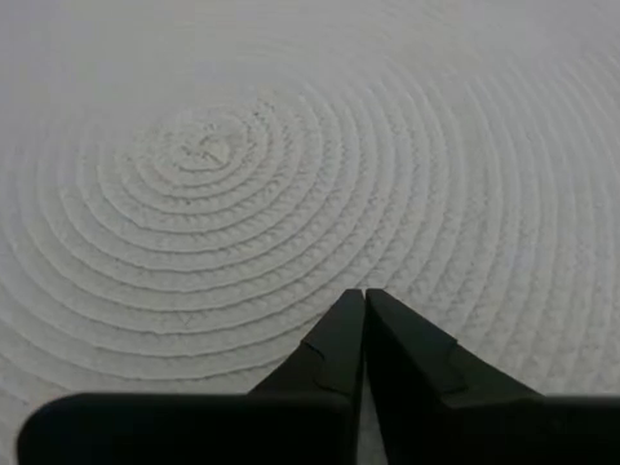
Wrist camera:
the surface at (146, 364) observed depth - 0.107 m.
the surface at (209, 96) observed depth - 0.148 m.
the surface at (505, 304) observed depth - 0.108 m.
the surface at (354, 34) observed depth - 0.159 m.
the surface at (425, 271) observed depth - 0.114 m.
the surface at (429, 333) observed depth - 0.077 m.
